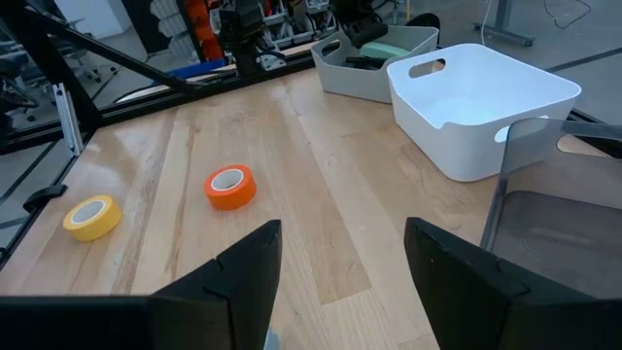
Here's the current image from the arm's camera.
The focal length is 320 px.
is point (216, 28) nearer to camera compared to point (395, 118)
Reply YES or NO.
NO
Need to know if point (368, 84) is further from the camera than point (525, 180). Reply YES or NO.
YES
What distance is point (564, 239) from the camera at? Use metres.
0.273
How far back from the lens is point (403, 300)? Use metres.
0.261
